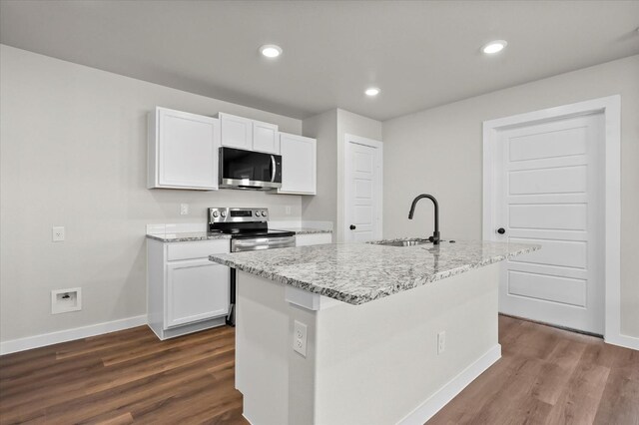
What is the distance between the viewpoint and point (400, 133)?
4.44 m

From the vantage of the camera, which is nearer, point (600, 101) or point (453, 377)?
point (453, 377)

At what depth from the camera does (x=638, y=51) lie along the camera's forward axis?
2.61 m

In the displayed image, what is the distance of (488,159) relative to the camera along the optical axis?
3.55 meters

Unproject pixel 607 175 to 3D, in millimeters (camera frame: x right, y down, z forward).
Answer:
(2459, -320, 2770)

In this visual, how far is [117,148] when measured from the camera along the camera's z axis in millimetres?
3051

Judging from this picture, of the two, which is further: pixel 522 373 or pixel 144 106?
pixel 144 106

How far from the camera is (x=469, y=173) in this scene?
12.2 ft

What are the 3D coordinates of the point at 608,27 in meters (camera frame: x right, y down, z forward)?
(2.04, -1.30, 2.29)

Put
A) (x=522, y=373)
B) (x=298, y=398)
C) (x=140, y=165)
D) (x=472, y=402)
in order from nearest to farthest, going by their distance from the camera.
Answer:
(x=298, y=398), (x=472, y=402), (x=522, y=373), (x=140, y=165)

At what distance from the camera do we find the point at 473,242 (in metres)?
2.29

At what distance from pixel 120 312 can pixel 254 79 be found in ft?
8.40

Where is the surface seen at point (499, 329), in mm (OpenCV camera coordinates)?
(1690, 1100, 3043)

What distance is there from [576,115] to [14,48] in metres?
4.84

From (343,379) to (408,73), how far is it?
275cm

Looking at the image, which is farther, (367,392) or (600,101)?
(600,101)

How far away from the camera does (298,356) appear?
121 cm

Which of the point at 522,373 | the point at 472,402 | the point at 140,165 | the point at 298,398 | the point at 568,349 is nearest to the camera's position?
the point at 298,398

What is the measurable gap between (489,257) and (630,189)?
7.00ft

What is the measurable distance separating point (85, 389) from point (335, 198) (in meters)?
2.93

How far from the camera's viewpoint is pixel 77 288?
2838mm

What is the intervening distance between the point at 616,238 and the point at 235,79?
12.0ft

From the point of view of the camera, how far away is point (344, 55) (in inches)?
106
